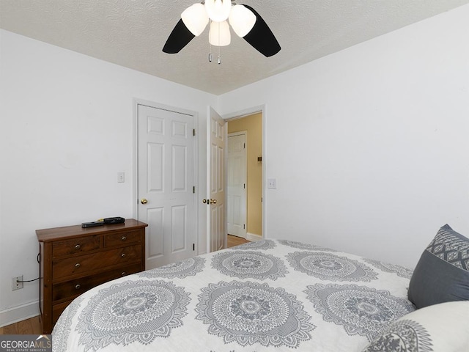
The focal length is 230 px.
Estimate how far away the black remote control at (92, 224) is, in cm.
215.6
